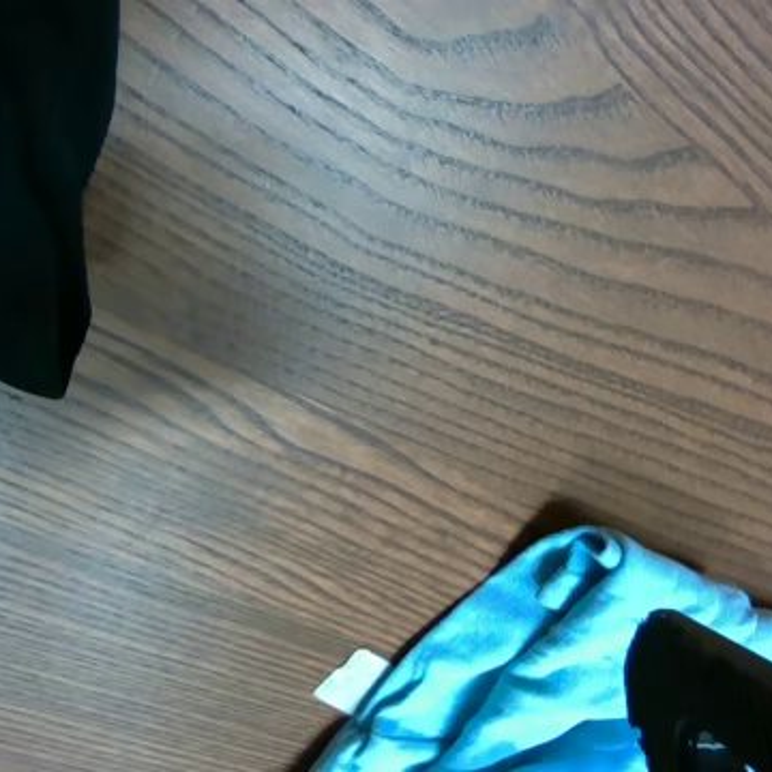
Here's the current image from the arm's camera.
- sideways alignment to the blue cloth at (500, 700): Right 2.8 inches
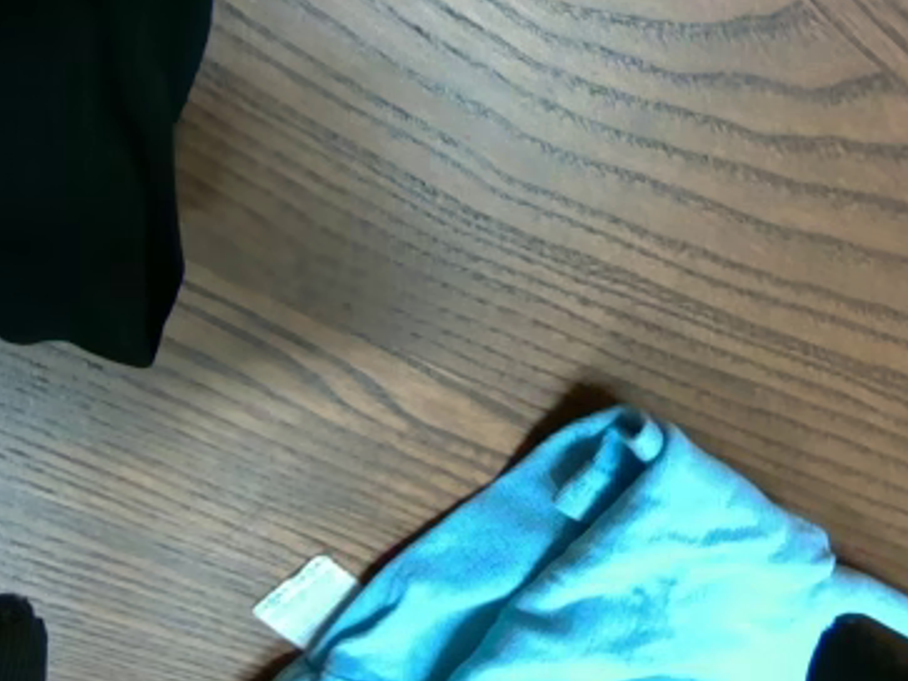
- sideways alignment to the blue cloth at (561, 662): Right 1.4 inches
